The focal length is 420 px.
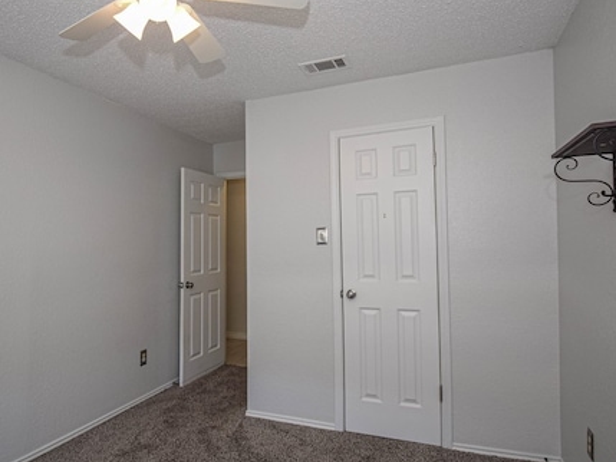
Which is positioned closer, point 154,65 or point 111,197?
point 154,65

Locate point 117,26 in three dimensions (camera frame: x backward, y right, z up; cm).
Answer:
(-204, -99, 106)

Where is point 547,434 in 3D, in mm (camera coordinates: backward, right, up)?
(-2641, 1344, -1146)

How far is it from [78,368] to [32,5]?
2277 mm

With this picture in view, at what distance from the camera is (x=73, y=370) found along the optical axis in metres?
2.80

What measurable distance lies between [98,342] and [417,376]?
2.23 m

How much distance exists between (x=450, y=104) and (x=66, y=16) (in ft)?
7.48

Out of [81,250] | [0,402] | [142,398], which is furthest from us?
[142,398]

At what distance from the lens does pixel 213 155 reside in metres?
4.65

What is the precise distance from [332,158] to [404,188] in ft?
1.76

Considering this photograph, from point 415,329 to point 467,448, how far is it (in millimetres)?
742

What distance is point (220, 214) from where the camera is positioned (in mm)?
4544

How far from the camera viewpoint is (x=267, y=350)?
3.21m

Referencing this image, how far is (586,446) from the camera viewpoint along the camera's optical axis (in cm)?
218

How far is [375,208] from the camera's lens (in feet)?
9.68

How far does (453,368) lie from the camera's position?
2.79 metres

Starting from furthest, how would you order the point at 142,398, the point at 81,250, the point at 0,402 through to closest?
1. the point at 142,398
2. the point at 81,250
3. the point at 0,402

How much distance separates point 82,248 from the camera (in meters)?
2.87

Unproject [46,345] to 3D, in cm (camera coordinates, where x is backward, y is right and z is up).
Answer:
(-259, -168, -73)

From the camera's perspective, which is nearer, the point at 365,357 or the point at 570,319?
the point at 570,319

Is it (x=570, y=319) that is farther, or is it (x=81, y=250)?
(x=81, y=250)

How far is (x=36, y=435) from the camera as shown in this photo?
2.53 meters

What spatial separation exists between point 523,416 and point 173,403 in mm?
2446
